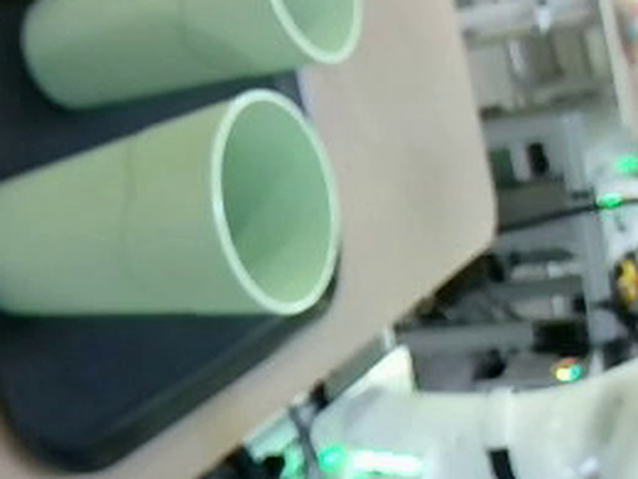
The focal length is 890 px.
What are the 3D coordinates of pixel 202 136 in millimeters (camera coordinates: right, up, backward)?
(-41, 37, -318)

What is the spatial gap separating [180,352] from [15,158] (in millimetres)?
160

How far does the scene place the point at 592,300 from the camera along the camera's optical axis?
2157mm

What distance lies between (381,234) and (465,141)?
26.0cm

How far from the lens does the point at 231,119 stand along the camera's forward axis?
1.062 ft

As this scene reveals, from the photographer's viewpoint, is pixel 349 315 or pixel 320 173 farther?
pixel 349 315

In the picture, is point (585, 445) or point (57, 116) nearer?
point (57, 116)

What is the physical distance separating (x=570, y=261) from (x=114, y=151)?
7.911 feet

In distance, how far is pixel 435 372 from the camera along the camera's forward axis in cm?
279.0

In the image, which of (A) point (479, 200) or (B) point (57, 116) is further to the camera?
(A) point (479, 200)

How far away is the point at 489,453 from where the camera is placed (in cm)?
88.6

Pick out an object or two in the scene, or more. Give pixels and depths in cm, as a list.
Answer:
- tray (77,411): 44.8 cm

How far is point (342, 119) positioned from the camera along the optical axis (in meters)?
0.738

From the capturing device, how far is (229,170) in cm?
39.3

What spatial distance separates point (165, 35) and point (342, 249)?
0.348 meters

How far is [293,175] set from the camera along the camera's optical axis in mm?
383

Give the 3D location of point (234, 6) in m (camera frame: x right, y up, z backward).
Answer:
(-0.034, 0.098, -0.365)

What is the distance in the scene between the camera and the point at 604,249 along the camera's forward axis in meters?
2.070
